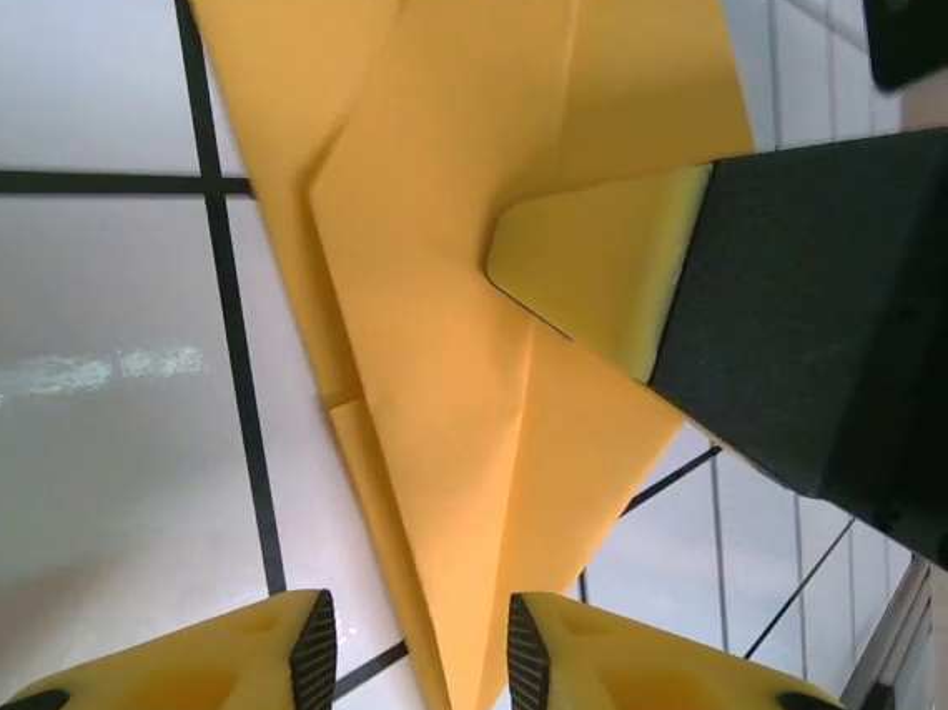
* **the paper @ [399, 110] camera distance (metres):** 0.13
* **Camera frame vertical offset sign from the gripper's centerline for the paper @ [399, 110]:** up
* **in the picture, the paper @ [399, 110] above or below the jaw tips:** above
